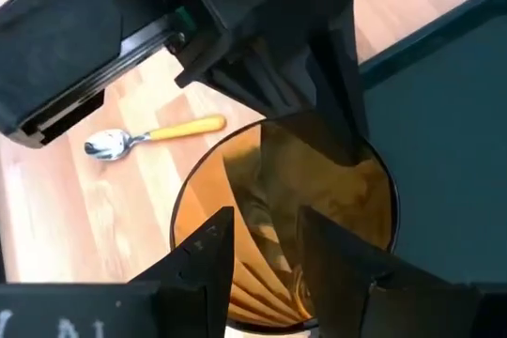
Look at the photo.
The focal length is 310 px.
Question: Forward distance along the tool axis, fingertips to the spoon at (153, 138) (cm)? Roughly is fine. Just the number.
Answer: 28

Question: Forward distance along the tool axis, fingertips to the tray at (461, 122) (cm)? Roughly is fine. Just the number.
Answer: 18

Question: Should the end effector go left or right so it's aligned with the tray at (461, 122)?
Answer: right

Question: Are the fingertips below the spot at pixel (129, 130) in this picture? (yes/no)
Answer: yes

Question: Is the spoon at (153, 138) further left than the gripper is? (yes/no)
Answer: yes

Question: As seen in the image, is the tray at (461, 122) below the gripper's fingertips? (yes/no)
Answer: no

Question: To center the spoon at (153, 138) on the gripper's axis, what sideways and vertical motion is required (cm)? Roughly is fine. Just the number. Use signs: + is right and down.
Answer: [-12, 4]

